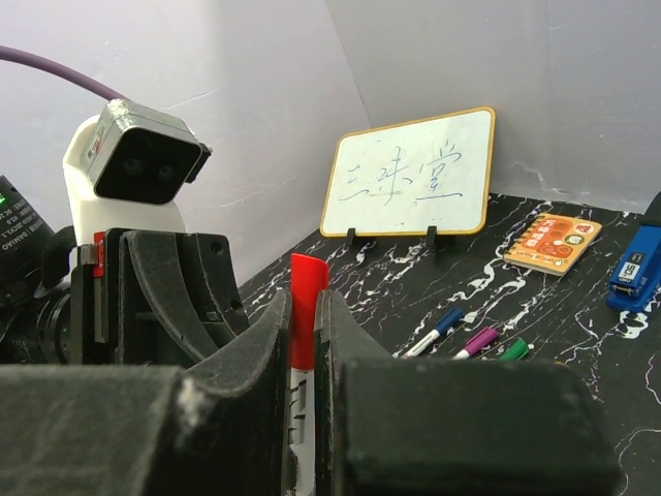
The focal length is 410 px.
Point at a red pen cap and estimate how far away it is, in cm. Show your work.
Pixel: (308, 269)
Edges: (306, 369), (310, 257)
Size in the image = sqrt((310 - 306)**2 + (369 - 257)**2) = 112 px
Real size ~ 4.1 cm
Distance = focal length * real size / size in the image = 410 * 4.1 / 112 = 15.0 cm
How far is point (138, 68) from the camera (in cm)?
62.8
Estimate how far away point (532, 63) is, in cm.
54.2
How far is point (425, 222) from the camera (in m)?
0.625
